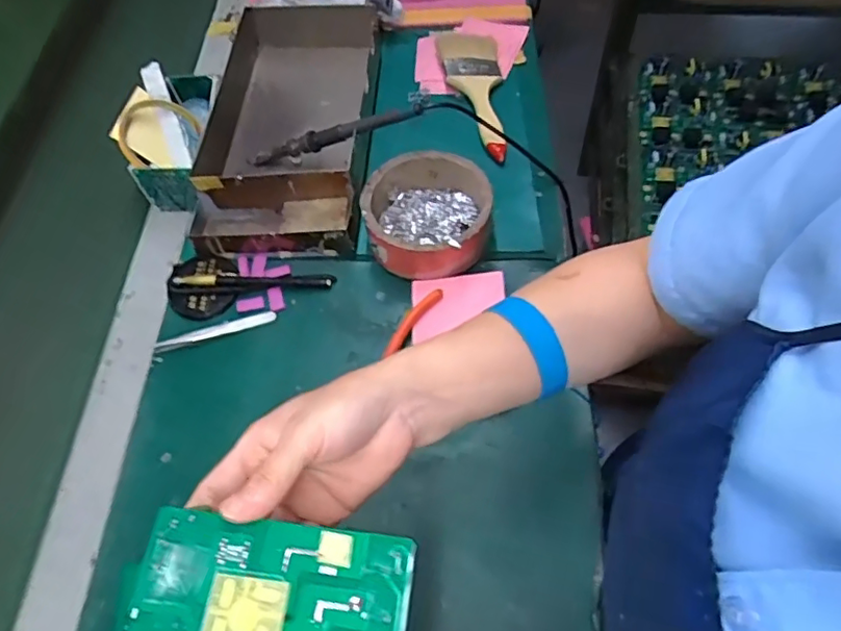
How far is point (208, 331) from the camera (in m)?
0.56
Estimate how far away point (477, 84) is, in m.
0.69
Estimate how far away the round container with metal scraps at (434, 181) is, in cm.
59.0
